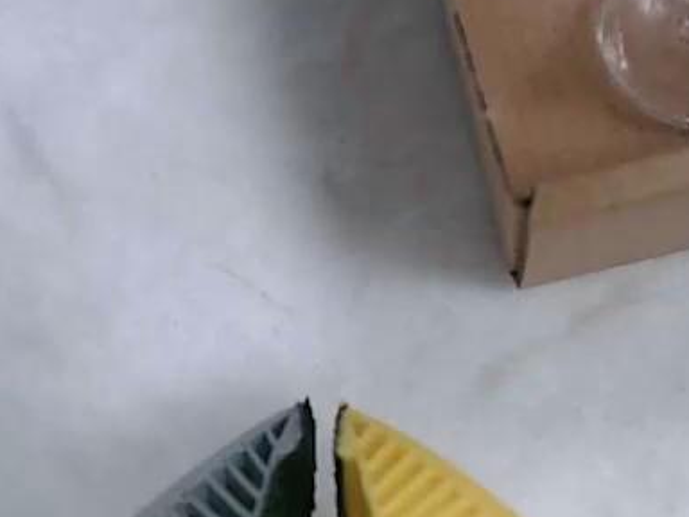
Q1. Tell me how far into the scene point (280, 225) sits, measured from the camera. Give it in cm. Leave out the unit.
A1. 18.0

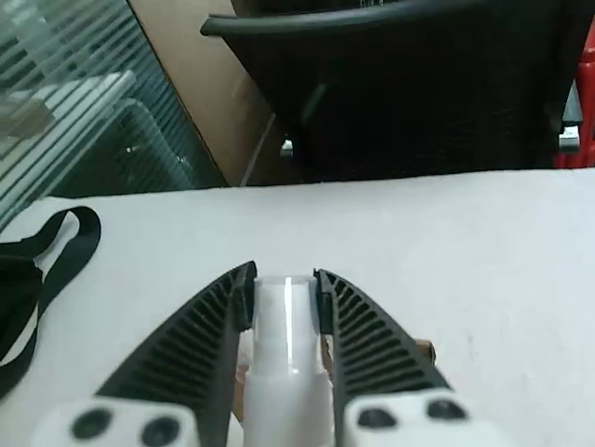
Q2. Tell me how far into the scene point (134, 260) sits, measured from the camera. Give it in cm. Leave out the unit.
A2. 59.2

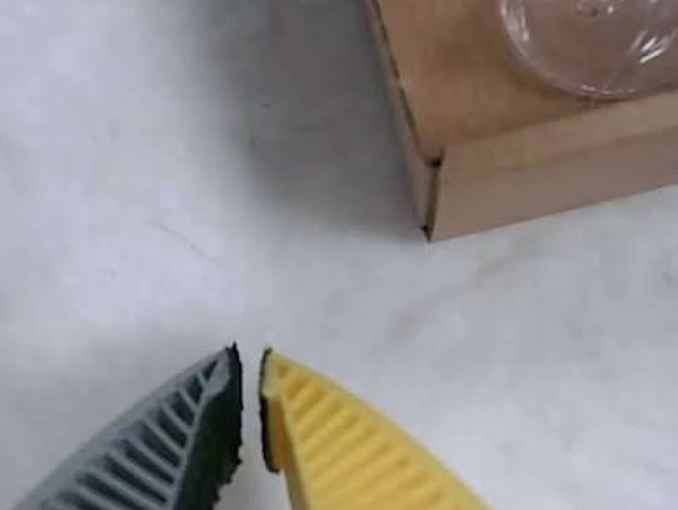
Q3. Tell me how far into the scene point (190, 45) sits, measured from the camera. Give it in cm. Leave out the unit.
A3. 18.6

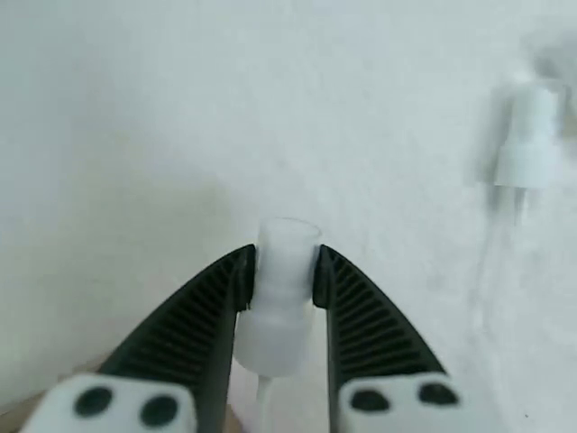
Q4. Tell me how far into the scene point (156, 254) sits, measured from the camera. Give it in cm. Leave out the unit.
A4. 21.6

